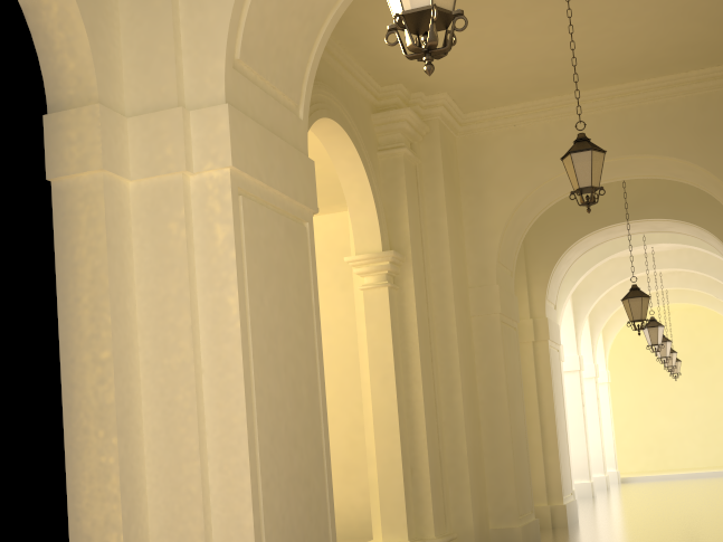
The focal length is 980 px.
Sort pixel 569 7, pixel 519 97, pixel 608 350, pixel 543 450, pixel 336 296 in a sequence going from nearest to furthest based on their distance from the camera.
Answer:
pixel 569 7
pixel 519 97
pixel 543 450
pixel 336 296
pixel 608 350

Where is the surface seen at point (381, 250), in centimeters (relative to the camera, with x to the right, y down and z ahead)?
(27, -25, 1289)

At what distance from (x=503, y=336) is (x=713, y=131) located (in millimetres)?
4124

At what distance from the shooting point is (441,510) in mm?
12973

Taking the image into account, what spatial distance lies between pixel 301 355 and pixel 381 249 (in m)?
5.75

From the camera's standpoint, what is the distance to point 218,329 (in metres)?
6.44

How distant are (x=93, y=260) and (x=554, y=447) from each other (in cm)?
1351

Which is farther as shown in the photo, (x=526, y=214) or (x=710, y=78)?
(x=526, y=214)

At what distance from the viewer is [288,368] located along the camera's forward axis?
7016 mm

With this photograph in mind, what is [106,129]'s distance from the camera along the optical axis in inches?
256

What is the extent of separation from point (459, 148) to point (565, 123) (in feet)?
5.32

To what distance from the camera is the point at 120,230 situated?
257 inches

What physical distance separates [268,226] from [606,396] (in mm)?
29171

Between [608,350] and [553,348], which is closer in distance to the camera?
[553,348]

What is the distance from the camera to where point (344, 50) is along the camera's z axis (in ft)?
40.5

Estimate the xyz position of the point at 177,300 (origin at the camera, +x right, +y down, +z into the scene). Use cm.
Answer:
(-121, 20, 646)

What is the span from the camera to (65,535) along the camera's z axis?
20.0 feet

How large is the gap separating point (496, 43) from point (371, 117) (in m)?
2.00

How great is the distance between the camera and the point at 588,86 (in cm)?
1417

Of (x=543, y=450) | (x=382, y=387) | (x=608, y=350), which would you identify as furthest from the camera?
(x=608, y=350)

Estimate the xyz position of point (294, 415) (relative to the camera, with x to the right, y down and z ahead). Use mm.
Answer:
(-483, 1037, 6989)

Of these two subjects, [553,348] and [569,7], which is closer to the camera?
[569,7]

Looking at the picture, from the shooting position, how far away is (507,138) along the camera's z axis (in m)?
14.8
